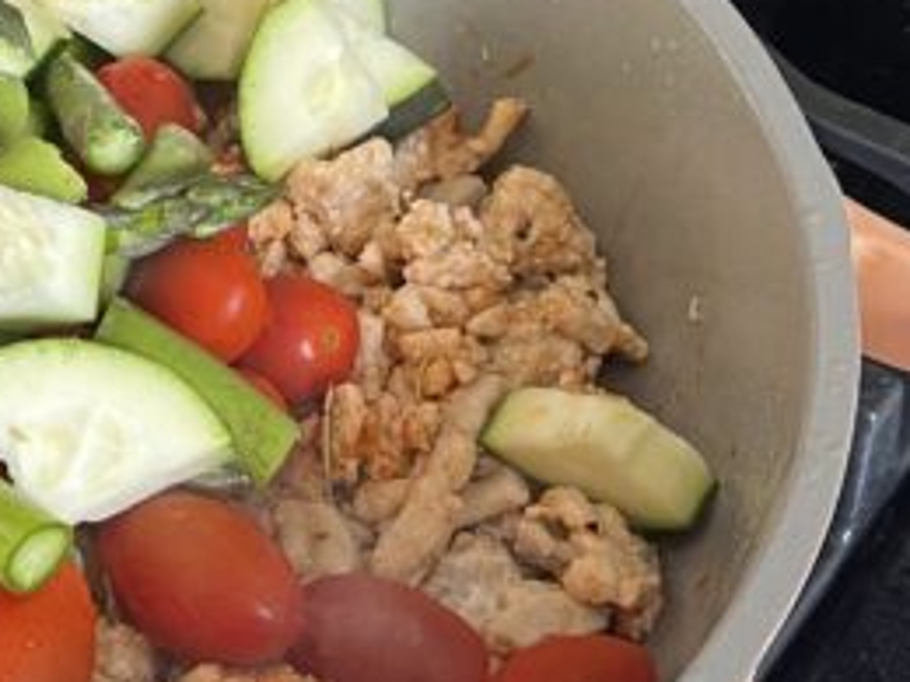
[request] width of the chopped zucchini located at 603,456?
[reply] About 0.6 inches.
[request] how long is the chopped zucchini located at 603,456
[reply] About 1.3 inches.
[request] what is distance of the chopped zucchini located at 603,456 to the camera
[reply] About 27.0 inches.
